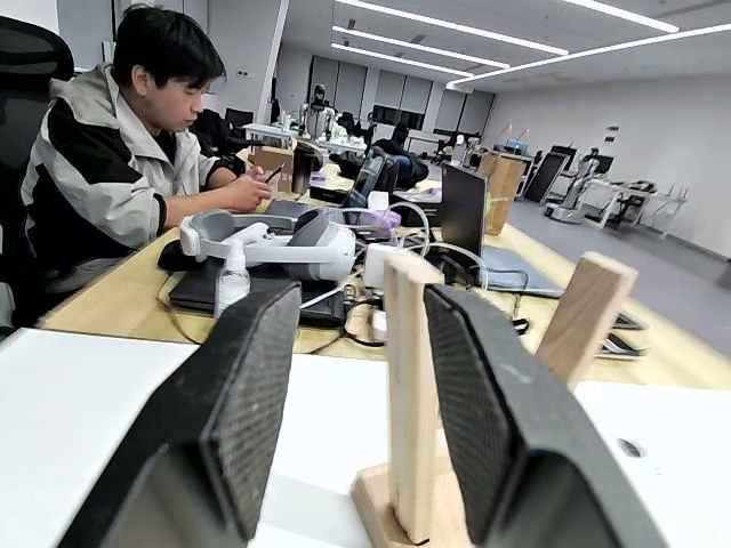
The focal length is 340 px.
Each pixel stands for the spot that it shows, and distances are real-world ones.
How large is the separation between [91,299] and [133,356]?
0.167 metres

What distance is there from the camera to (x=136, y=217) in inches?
29.08

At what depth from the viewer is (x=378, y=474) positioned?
11.64 inches

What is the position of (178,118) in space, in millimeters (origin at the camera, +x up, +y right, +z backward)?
(410, -459, -863)

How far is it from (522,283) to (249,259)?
65.7 cm

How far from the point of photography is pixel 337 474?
319mm

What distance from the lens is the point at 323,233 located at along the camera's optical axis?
1.949 ft

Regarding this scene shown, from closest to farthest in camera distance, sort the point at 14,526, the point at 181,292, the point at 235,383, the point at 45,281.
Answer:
1. the point at 235,383
2. the point at 14,526
3. the point at 181,292
4. the point at 45,281

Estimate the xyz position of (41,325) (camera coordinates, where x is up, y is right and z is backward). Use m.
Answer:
(-0.053, -0.398, -0.427)

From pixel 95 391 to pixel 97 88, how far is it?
2.475ft

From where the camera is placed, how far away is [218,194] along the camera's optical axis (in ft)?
2.927

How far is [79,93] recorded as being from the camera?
28.60 inches

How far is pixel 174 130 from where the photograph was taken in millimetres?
901

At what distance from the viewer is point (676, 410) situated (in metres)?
0.504

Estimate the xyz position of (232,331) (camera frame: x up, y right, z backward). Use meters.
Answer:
(-0.010, -0.026, -0.069)

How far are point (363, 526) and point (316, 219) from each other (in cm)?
44.7

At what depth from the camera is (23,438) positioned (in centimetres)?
29.0

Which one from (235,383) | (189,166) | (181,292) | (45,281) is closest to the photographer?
(235,383)

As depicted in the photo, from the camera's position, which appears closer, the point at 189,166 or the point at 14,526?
the point at 14,526

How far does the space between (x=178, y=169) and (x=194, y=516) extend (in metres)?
1.095

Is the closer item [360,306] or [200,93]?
[360,306]

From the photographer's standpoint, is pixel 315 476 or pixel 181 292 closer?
pixel 315 476

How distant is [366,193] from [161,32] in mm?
606
